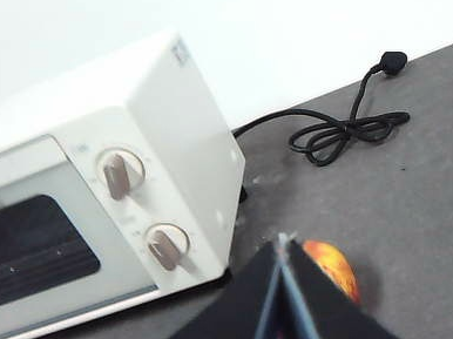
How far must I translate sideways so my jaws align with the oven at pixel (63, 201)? Looks like 17.5 cm to the left.
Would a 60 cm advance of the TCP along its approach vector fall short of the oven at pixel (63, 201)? no
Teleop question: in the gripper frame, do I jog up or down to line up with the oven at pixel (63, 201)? Shift down.
